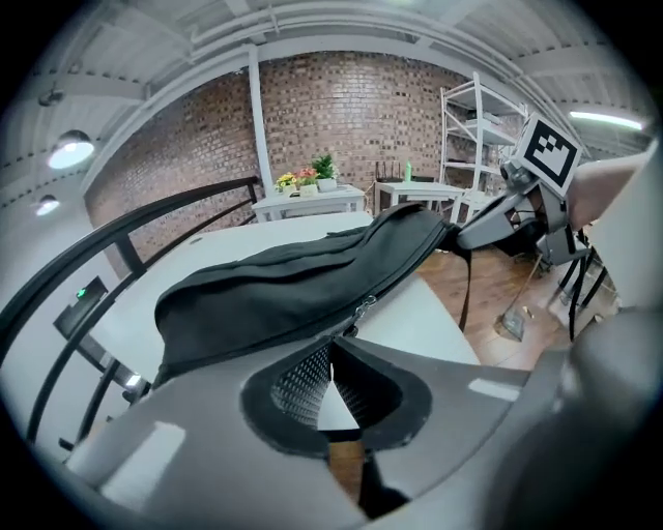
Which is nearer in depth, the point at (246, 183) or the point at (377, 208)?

The point at (246, 183).

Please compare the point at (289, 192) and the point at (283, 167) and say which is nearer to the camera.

The point at (289, 192).

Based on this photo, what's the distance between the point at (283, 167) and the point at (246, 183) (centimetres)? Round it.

About 48 centimeters.

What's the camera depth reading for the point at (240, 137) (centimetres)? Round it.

About 136 centimeters.

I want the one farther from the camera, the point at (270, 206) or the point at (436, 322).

The point at (270, 206).

